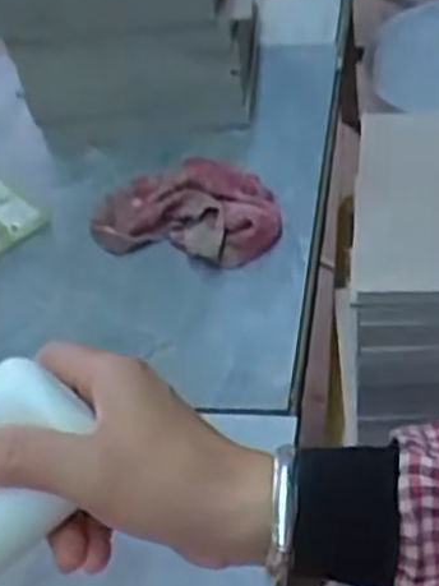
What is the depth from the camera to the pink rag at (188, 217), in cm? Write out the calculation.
Edge pixels: (96, 209), (281, 232)
True size across the line of sight ~ 13.2 cm
Size in the image = sqrt((281 - 96)**2 + (232 - 209)**2) = 186 px
Focal length ~ 880 px
Depth = focal length * true size / size in the image = 880 * 13.2 / 186 = 62.5 cm
